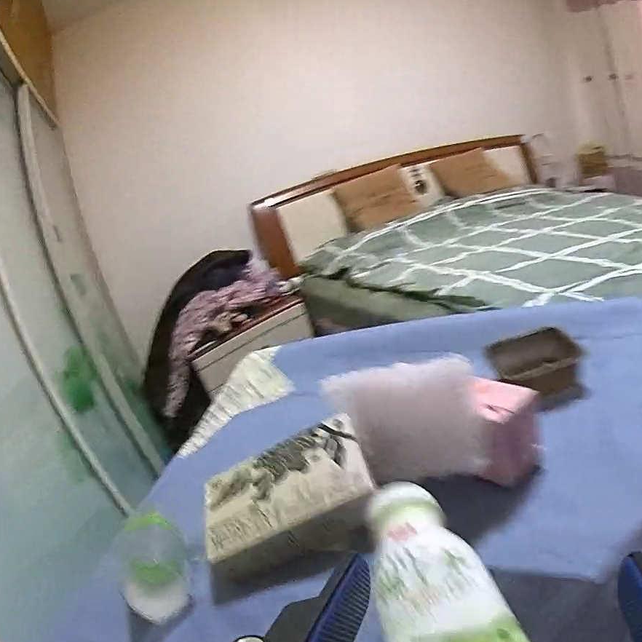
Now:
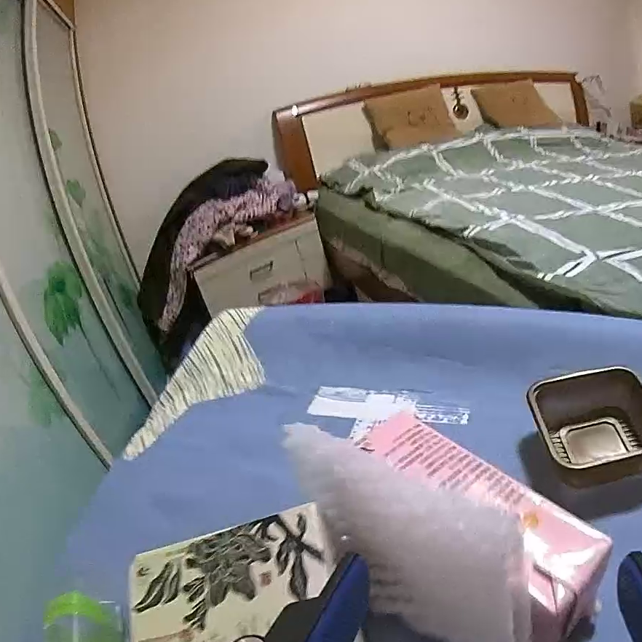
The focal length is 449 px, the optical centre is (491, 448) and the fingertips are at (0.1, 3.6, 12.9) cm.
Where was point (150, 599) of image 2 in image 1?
[222, 497]
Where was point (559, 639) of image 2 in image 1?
[513, 464]
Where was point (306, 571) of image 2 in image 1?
[344, 447]
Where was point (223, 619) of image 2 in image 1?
[284, 490]
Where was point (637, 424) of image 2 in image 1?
[563, 358]
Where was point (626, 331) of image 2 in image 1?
[554, 310]
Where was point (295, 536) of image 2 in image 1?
[335, 431]
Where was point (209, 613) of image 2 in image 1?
[272, 489]
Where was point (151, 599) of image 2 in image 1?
[223, 497]
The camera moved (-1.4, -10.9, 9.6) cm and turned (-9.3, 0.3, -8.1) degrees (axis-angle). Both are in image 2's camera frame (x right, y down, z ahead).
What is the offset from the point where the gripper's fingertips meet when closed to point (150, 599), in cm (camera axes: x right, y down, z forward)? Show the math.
Same point in image 1: (222, 497)
Lens distortion: too large to triangulate
Estimated depth ≈ 16.8 cm
Right of the camera ≈ -17.3 cm
Down from the camera ≈ 7.7 cm
From the fingertips = (right, down, depth) - fingertips = (-17.3, 7.7, 16.8) - (0.1, 3.6, 12.9) = (-17.4, 4.1, 3.9) cm
Would closing now pinch that exact spot? no
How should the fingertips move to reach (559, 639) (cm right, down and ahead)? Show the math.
Same point in image 1: (513, 464)
Lens distortion: noticeable, but triangulation still works here
With the camera's turn undone = (513, 464) rotated by (9.3, -0.3, 8.1) degrees = (513, 394)
Disparity in y = 394 - 639 = -245 px
Pixels from centre = 394 - 448 = -54 px
Depth = (focal length × move down - pixels from centre × move ahead) / disparity = (449 × (-10.9) - (-54) × 9.6) / (-245) = (-4894.1 - (-518.4)) / (-245) = -4375.7 / (-245) = 17.9 cm
Right of the camera ≈ 2.9 cm
Down from the camera ≈ 8.2 cm
From the fingertips = (right, down, depth) - fingertips = (2.9, 8.2, 17.9) - (0.1, 3.6, 12.9) = (2.8, 4.6, 5.0) cm
Would closing now pinch that exact spot? no
